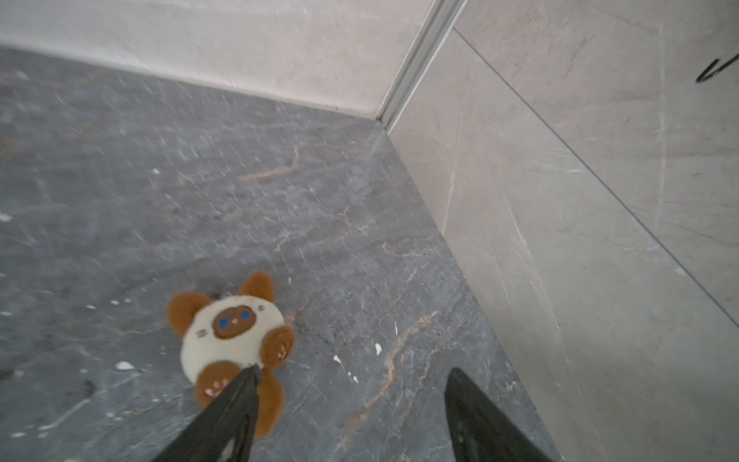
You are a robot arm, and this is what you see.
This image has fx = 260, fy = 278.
brown-and-cream plush toy (x, y): (229, 332)
